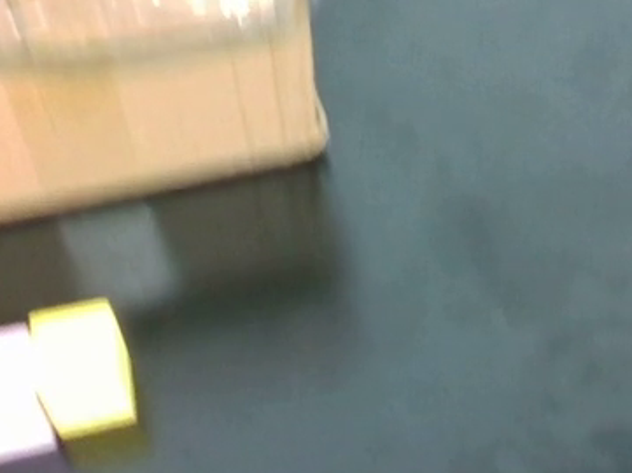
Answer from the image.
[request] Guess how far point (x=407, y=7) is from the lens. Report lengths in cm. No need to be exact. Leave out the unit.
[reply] 67
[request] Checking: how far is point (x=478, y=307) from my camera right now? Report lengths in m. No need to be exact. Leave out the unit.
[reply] 0.52
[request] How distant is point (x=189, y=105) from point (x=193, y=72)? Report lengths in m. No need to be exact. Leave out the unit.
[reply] 0.02
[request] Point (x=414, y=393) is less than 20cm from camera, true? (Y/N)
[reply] N
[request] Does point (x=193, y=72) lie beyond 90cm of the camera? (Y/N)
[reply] N
